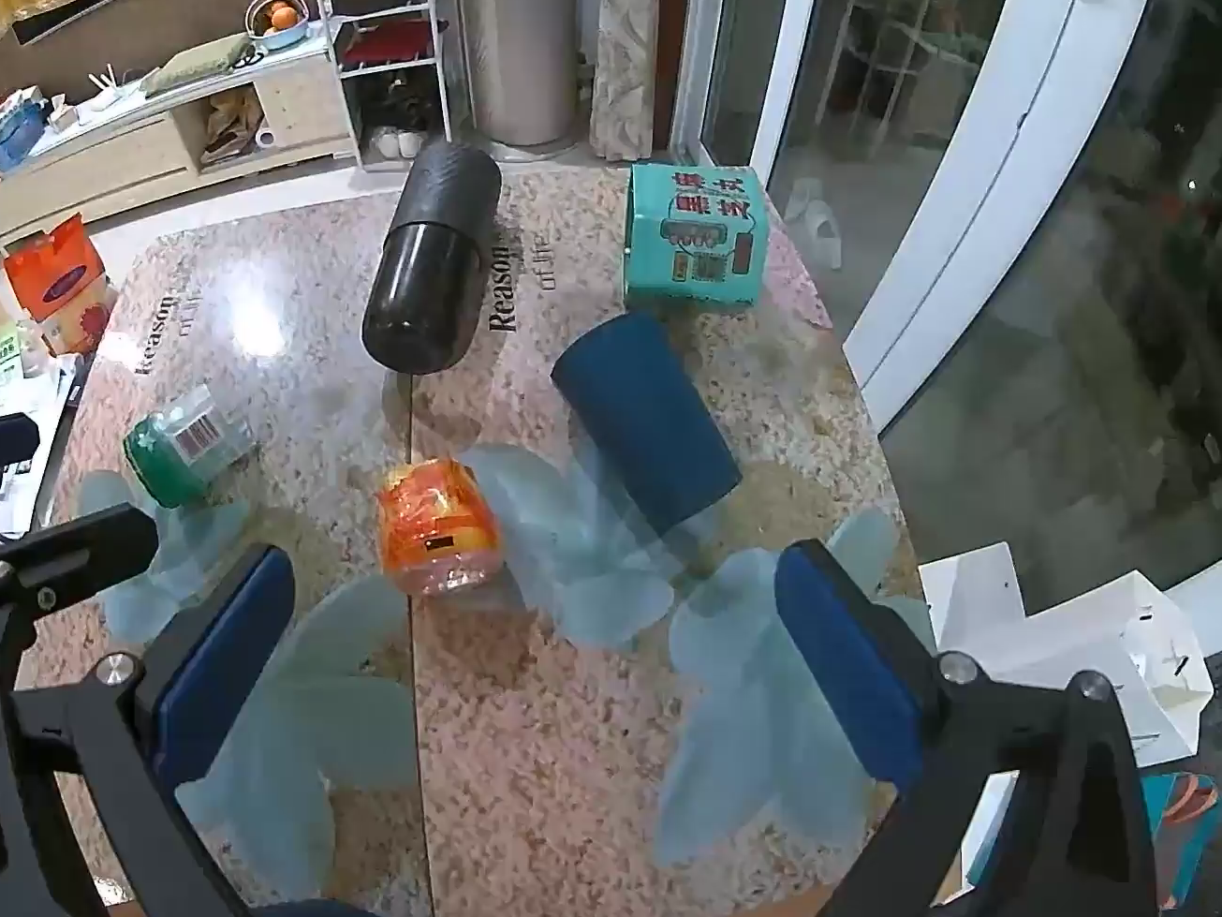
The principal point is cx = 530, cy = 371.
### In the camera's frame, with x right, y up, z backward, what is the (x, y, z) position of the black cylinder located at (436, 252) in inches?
(-2.7, 3.4, -14.8)

